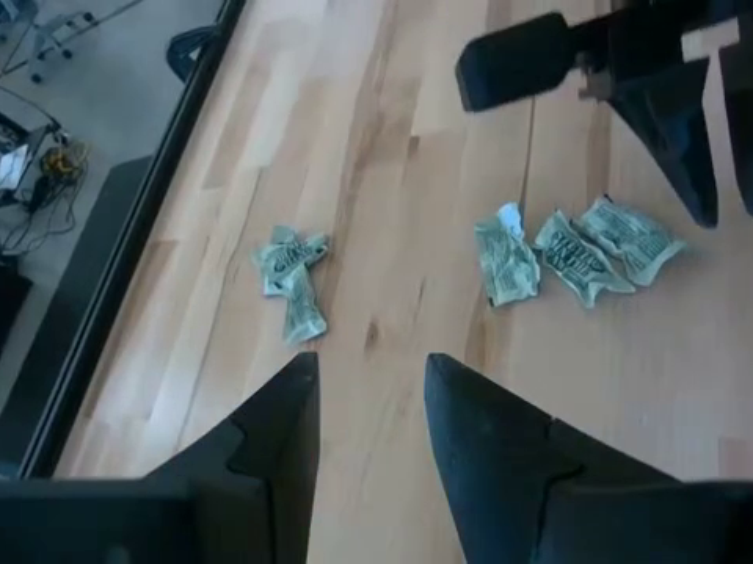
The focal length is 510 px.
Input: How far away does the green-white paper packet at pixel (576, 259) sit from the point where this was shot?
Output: approx. 26 centimetres
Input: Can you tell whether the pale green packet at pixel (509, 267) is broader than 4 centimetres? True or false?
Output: false
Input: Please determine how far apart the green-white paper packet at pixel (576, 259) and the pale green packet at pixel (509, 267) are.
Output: approx. 3 centimetres
